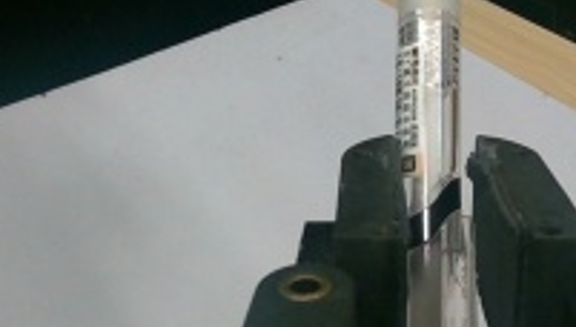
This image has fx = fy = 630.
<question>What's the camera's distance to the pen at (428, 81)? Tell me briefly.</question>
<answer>Approximately 10.4 centimeters.</answer>
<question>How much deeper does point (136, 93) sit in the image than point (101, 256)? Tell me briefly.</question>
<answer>The gap is 9.7 centimeters.</answer>
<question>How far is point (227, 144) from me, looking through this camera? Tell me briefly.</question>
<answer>It's 36.4 centimeters away.</answer>
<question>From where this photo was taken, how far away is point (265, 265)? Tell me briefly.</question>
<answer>I'd estimate 29.5 centimeters.</answer>
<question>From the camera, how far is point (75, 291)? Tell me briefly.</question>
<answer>The depth is 29.6 centimeters.</answer>
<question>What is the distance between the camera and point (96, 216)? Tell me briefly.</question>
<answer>33.1 centimeters or so.</answer>
